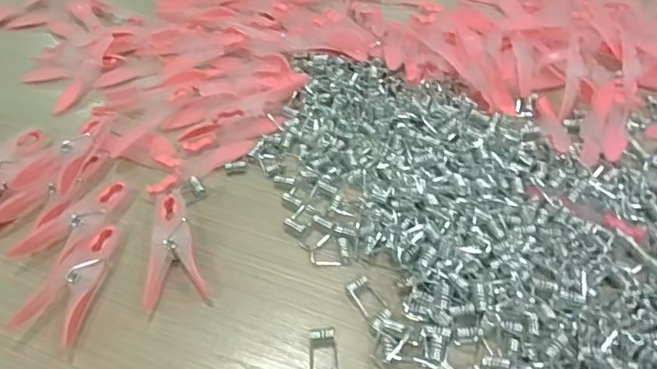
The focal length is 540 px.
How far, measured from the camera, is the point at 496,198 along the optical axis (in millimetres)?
328

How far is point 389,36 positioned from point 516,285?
0.752 ft

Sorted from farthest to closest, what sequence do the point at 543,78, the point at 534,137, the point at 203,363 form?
1. the point at 543,78
2. the point at 534,137
3. the point at 203,363

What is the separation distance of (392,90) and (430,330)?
188mm

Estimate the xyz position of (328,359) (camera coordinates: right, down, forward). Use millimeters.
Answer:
(0, 89, 273)

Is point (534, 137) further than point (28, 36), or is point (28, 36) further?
point (28, 36)

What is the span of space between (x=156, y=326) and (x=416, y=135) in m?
0.204

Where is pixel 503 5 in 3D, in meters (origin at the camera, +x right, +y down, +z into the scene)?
(0.152, -0.155, 0.464)

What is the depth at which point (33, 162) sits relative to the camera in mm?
337

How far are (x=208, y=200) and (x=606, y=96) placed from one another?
28.0 centimetres

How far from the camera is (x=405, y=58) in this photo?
408 millimetres

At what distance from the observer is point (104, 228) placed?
12.55 inches

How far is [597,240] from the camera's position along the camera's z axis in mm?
303

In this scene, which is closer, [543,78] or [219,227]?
[219,227]

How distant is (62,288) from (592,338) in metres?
0.278

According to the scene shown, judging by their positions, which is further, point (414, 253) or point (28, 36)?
point (28, 36)

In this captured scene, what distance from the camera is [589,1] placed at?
1.486 ft

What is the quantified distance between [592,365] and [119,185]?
28.7cm

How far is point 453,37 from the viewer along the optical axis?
1.348 ft

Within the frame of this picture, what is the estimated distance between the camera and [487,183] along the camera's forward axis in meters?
0.336

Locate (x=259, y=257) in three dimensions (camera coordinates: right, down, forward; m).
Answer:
(-0.040, 0.043, 0.314)

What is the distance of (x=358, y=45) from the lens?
1.358ft

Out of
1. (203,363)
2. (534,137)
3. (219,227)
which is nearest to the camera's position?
(203,363)
